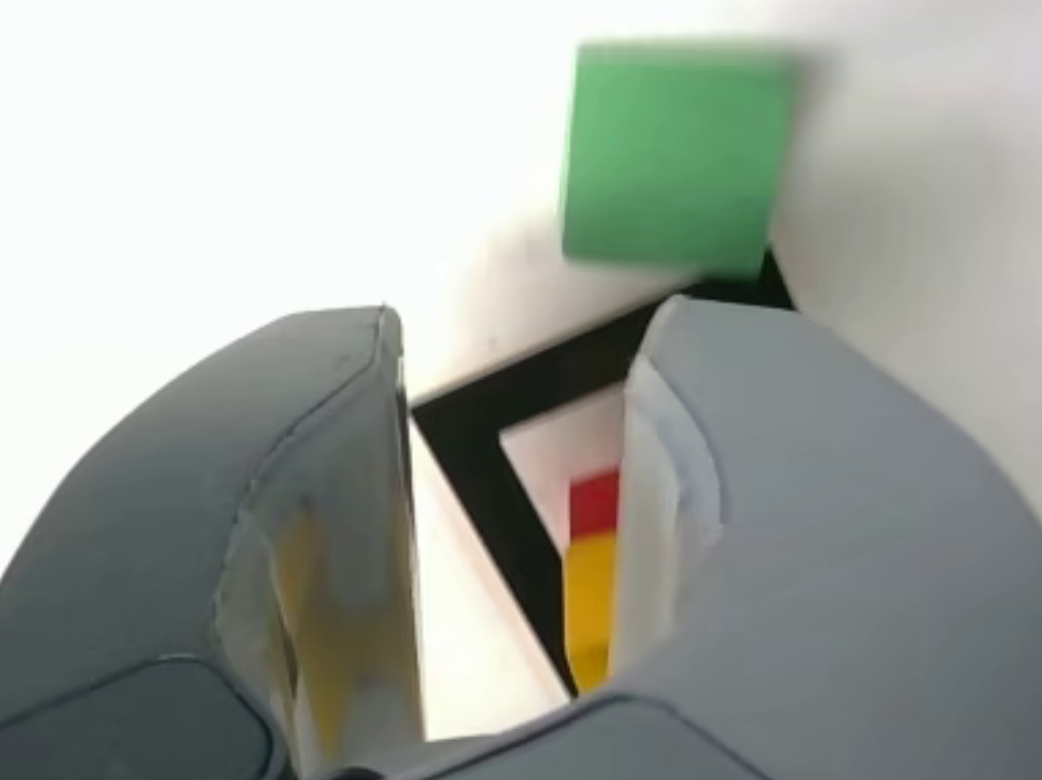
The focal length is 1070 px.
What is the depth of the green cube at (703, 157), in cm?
20.1
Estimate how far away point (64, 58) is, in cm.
25.2
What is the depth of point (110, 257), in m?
0.272
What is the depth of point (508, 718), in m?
0.316
